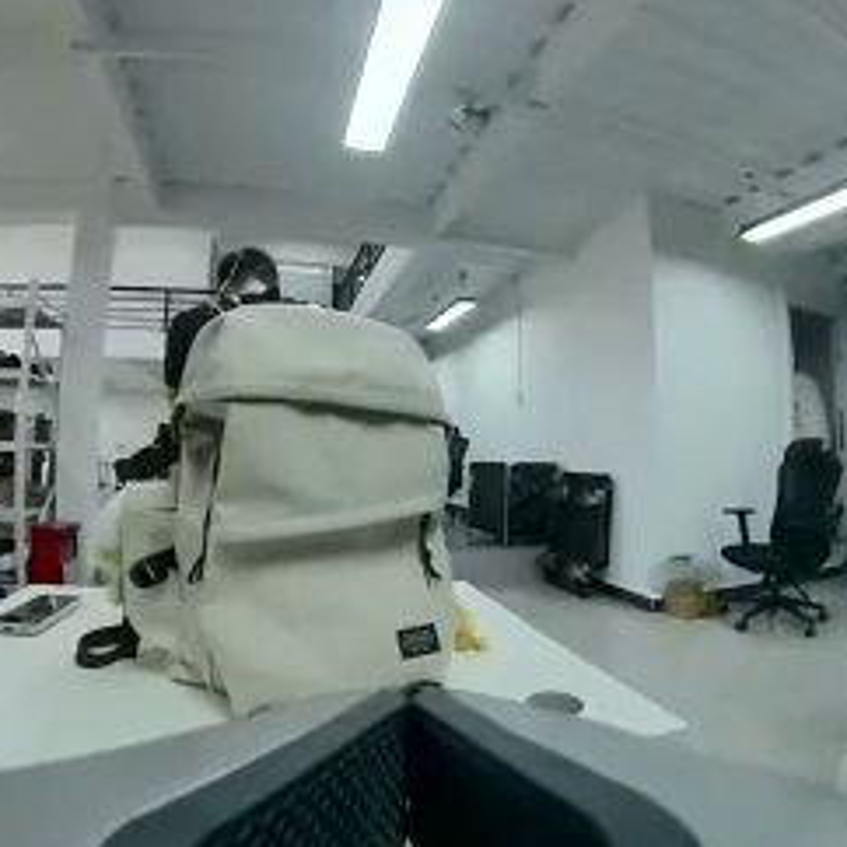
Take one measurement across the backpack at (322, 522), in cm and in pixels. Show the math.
Physical size: about 30.1 cm
Endpoints: (171, 479), (451, 559)
Size in the image = sqrt((451 - 171)^2 + (559 - 479)^2) = 291 px
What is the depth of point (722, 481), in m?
3.301
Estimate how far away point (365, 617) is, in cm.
48.4
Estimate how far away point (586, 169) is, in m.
3.099
